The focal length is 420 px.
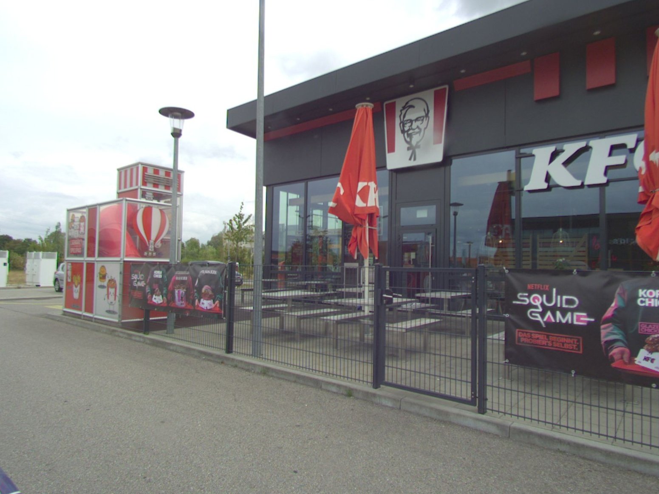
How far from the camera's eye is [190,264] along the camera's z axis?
6.68m

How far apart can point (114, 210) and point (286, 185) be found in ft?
20.4

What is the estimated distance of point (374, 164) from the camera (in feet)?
26.1

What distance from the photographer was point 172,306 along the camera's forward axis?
696cm

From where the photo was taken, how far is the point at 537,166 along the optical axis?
9.70 metres

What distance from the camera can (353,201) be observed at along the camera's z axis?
775cm

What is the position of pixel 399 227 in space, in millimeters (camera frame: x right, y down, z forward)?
(1957, -536, 11985)

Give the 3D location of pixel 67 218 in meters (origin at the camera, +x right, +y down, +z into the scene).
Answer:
(-6.45, -0.67, 10.18)

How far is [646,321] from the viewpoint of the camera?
3.07m

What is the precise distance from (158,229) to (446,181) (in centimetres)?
723

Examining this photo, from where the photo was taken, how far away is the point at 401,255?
11876mm

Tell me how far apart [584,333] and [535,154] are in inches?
156

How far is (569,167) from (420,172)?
3554mm

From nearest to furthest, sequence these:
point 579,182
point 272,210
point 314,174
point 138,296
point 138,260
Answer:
point 138,296
point 138,260
point 579,182
point 314,174
point 272,210

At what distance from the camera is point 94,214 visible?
9139 mm

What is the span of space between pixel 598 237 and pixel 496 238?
4.98 meters

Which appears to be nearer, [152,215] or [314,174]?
[152,215]

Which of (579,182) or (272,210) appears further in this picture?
(272,210)

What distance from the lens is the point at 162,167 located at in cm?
1087

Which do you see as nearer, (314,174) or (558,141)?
(558,141)

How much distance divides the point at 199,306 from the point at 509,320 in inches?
285

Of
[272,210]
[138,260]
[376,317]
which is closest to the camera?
[138,260]

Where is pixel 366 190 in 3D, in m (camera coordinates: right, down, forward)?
(0.66, -1.00, 7.76)
